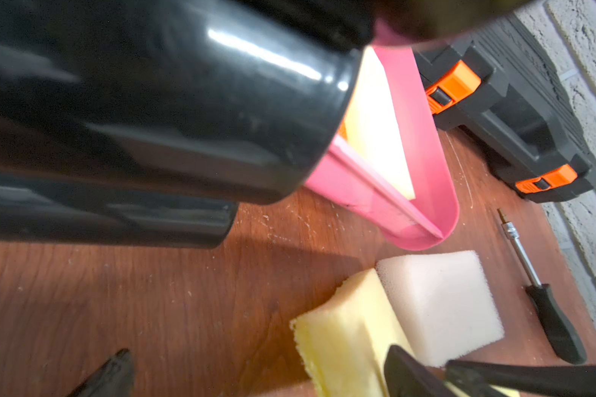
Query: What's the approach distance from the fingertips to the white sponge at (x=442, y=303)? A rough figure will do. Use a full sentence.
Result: The white sponge at (x=442, y=303) lies ahead of the gripper tips, along the gripper axis, by 0.08 metres.
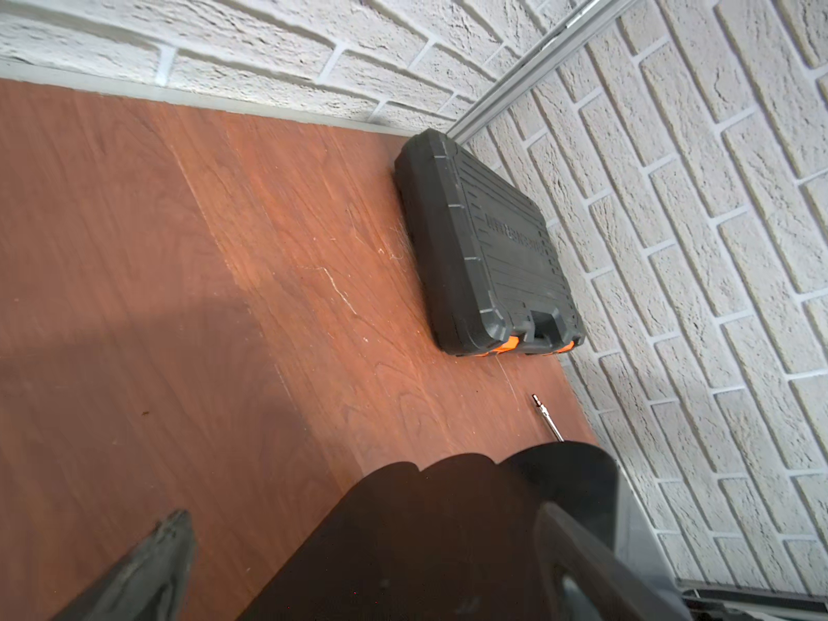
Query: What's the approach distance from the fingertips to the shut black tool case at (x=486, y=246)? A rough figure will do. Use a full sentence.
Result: The shut black tool case at (x=486, y=246) lies ahead of the gripper tips, along the gripper axis, by 0.35 metres.
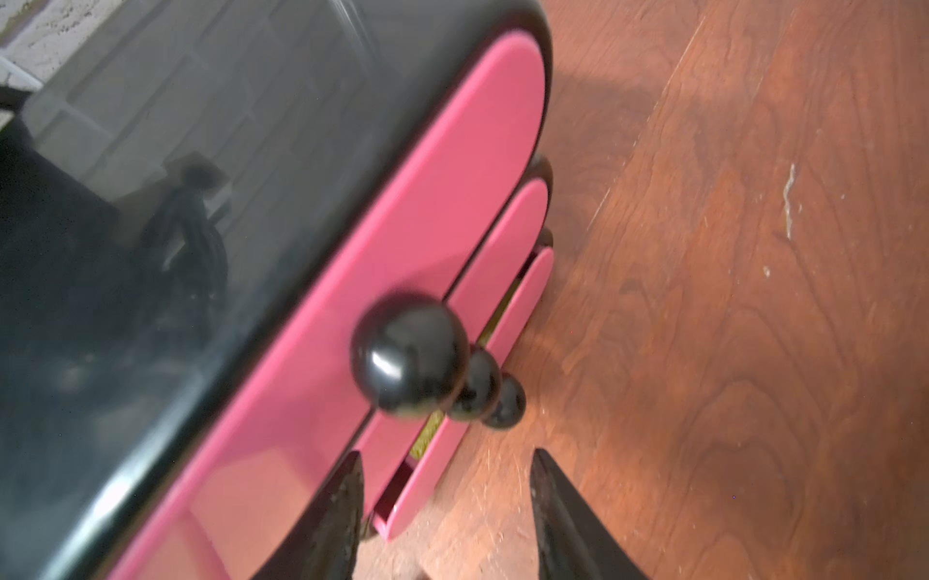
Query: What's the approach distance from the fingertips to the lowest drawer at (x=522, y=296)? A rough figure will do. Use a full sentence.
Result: The lowest drawer at (x=522, y=296) lies ahead of the gripper tips, along the gripper axis, by 0.10 metres.
